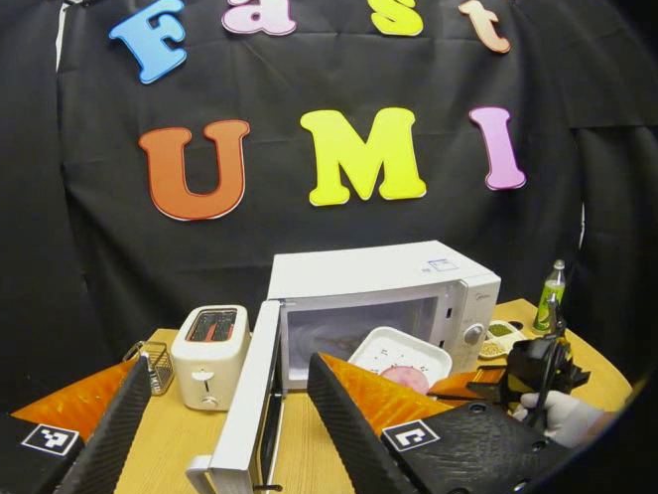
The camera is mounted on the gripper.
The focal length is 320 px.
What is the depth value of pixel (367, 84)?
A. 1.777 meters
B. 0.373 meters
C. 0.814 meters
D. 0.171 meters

C

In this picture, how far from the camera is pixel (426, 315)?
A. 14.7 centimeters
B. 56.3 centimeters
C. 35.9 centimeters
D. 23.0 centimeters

B

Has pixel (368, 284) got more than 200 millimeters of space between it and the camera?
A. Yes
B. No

A

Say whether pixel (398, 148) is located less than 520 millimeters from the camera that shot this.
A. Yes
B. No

B

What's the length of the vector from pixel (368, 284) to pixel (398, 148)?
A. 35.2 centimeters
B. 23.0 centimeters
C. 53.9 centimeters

C

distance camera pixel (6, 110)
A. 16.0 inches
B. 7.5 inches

A

